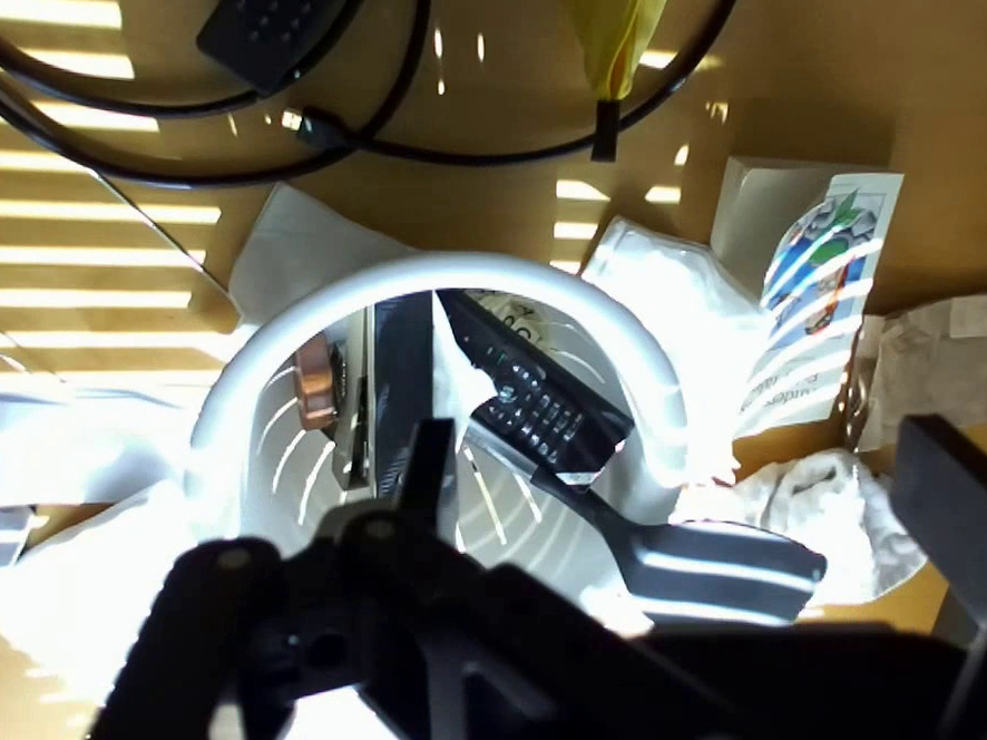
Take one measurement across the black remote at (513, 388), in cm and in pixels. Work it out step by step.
Actual size: about 5.6 cm
Opposite edges: (484, 427), (542, 351)
Size in pixels = sqrt((542 - 484)^2 + (427 - 351)^2) = 96 px
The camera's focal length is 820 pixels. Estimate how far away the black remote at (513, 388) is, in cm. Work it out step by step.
Depth = focal length * actual size / size in pixels = 820 * 5.6 / 96 = 47.8 cm
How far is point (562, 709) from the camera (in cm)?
7.7
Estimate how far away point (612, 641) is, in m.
0.086
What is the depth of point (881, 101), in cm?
55.2
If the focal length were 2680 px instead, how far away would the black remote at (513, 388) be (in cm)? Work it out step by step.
Depth = focal length * actual size / size in pixels = 2680 * 5.6 / 96 = 156.3 cm
